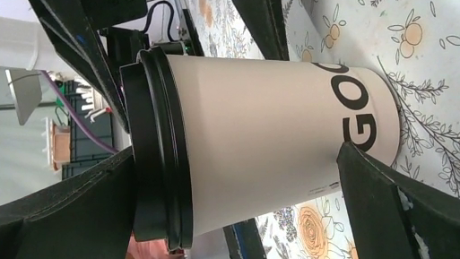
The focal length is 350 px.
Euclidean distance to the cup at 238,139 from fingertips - 2.0 centimetres.
